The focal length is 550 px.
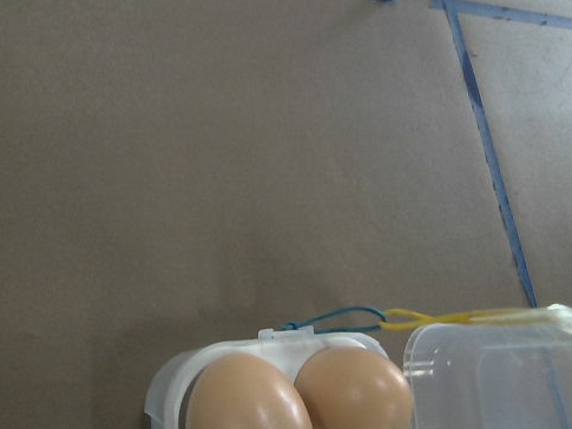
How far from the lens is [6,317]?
20.1 centimetres

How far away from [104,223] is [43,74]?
0.068 meters

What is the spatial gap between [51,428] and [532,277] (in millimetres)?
296

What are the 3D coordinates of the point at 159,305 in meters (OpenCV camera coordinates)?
(-0.053, 0.038, 0.230)

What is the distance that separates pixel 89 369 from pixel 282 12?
0.687 ft

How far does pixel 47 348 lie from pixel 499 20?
37.8cm

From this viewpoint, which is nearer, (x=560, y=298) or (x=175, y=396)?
(x=175, y=396)

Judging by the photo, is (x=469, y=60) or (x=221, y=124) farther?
(x=469, y=60)

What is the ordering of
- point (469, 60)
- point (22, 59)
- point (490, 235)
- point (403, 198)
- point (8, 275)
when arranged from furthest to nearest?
point (469, 60)
point (490, 235)
point (403, 198)
point (22, 59)
point (8, 275)

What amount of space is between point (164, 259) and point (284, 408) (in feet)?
0.285

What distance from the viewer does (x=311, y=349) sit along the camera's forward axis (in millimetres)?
227

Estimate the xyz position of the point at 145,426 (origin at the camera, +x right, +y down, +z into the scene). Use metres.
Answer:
(-0.055, 0.083, 0.216)

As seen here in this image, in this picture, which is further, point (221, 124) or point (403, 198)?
point (403, 198)

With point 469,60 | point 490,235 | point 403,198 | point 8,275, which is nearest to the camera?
point 8,275

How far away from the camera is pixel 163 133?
25.1 centimetres

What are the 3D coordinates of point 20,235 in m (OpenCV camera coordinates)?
(-0.102, 0.008, 0.210)

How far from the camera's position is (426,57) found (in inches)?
14.10

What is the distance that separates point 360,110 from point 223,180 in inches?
4.01

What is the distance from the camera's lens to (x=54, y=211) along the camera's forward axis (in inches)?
8.60

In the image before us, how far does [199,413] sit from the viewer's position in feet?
0.601

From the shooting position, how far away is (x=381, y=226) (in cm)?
30.3

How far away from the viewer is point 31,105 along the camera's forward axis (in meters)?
0.224

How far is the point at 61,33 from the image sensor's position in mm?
238
